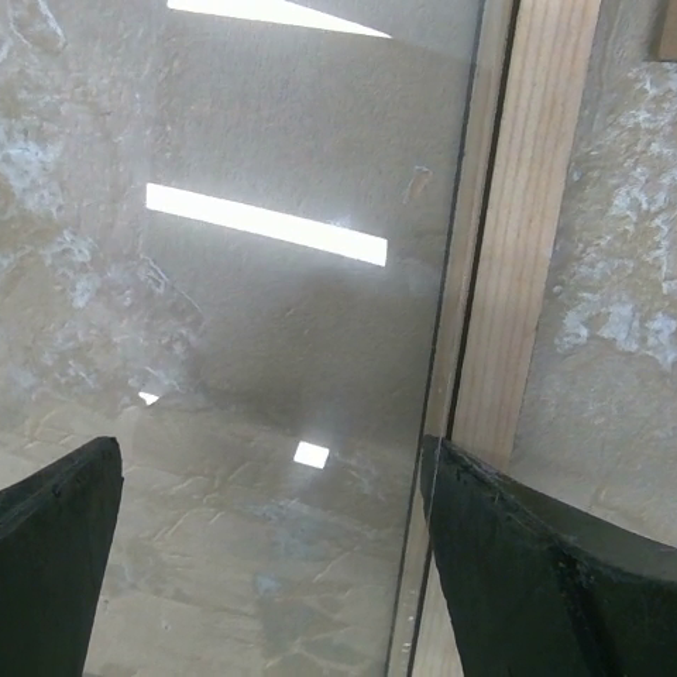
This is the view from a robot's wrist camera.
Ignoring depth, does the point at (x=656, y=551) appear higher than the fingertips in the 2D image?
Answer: no
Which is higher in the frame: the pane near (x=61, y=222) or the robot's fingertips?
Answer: the pane near (x=61, y=222)
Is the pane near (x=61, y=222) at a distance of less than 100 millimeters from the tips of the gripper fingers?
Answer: yes
